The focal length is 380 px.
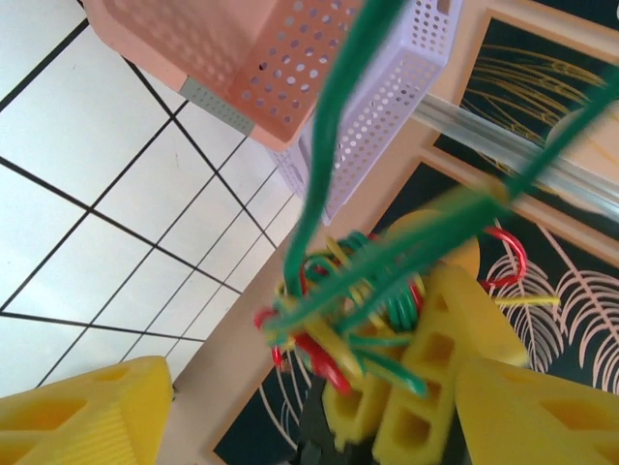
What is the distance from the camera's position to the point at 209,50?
30.5cm

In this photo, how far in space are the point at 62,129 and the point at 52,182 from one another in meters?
0.04

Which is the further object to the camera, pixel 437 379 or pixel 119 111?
pixel 119 111

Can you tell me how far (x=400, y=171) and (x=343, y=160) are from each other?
0.711ft

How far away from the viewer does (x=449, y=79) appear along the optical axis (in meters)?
0.71

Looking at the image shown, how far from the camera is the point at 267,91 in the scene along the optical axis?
13.30 inches

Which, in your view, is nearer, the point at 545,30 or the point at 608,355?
the point at 545,30

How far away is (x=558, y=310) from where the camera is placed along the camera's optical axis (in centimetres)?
64.4

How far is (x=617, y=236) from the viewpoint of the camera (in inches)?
26.17

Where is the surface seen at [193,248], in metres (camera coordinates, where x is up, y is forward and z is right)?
(-0.017, 0.460, -0.137)

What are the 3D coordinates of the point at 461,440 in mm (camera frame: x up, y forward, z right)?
(-53, 99, 40)

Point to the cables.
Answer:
(349, 311)

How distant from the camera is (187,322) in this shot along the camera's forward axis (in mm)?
555

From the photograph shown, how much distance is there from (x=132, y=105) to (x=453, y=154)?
643 millimetres

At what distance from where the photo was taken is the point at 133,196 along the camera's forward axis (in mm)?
332

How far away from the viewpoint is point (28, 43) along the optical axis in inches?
8.09

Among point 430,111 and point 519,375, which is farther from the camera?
point 430,111

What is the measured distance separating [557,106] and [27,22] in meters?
0.69
